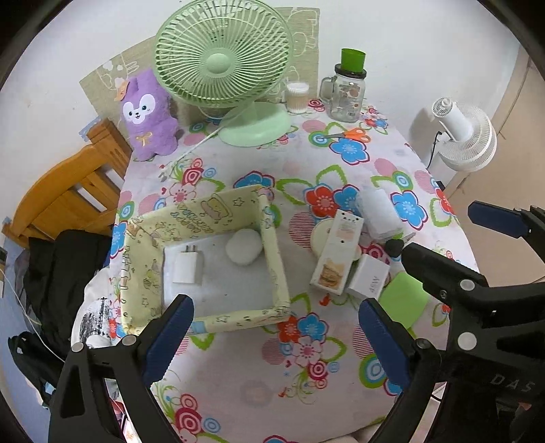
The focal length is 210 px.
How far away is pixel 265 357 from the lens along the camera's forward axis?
0.823 ft

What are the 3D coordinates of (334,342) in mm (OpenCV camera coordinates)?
(81, 143, 252)

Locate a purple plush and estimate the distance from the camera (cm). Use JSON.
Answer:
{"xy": [146, 115], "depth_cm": 33.9}

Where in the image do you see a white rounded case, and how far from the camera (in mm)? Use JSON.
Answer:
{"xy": [243, 245], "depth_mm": 293}

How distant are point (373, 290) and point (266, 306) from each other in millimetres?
146

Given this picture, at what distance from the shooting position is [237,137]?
1.369ft

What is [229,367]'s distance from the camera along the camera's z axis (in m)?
0.247

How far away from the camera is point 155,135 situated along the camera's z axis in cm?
37.9

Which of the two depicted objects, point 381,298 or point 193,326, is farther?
point 381,298

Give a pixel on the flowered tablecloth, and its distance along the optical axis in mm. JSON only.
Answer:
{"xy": [238, 357], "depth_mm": 253}

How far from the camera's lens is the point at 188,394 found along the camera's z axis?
0.749ft

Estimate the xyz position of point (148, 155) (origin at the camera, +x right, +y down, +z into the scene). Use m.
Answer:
(-0.314, -0.206, 0.423)

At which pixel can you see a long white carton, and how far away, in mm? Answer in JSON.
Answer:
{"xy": [337, 254], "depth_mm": 273}

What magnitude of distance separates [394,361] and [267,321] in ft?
0.462

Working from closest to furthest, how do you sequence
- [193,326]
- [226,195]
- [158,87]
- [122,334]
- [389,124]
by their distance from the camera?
1. [193,326]
2. [226,195]
3. [122,334]
4. [158,87]
5. [389,124]

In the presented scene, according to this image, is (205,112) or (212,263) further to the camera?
(205,112)

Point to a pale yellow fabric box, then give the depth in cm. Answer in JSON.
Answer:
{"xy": [272, 245], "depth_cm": 21.7}

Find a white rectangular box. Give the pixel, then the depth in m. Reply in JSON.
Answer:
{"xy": [378, 213], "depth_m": 0.296}

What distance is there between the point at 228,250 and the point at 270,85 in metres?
0.282

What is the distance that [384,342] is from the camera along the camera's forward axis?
0.254 feet

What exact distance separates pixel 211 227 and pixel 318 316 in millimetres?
196

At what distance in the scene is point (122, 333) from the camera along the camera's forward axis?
26.9cm

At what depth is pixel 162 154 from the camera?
0.433 metres
